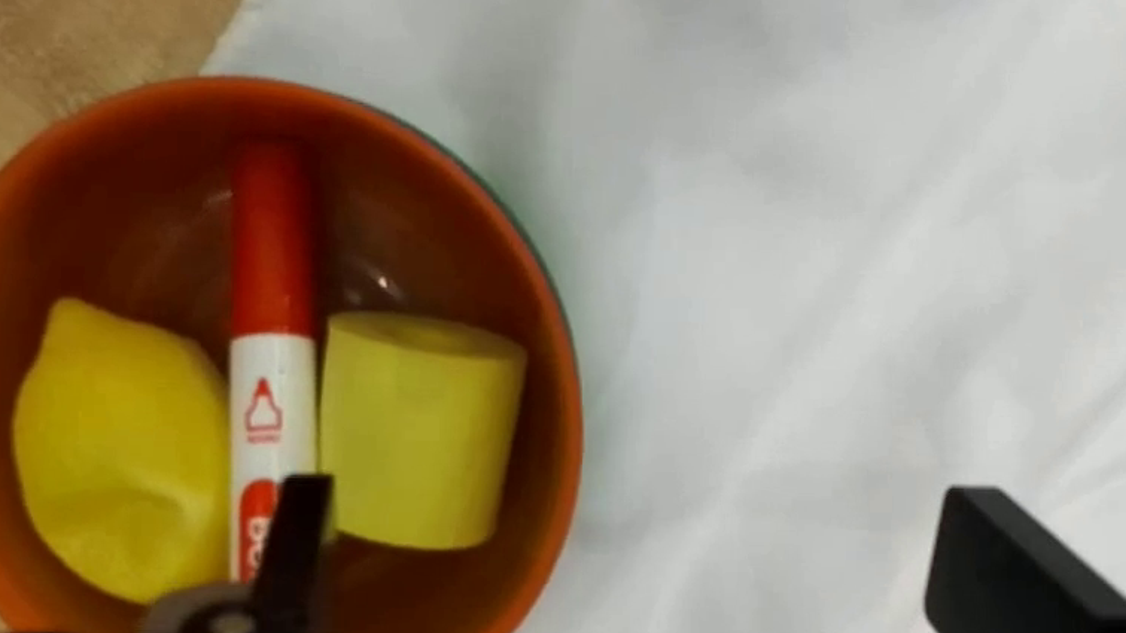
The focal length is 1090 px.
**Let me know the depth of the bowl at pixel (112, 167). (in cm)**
20.3 cm

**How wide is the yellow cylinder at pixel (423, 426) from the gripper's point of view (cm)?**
3.5 cm

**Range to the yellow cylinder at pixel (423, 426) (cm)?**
19.5 cm

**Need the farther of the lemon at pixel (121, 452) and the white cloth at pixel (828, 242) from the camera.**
The white cloth

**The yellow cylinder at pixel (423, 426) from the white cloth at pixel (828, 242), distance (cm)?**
10.5 cm

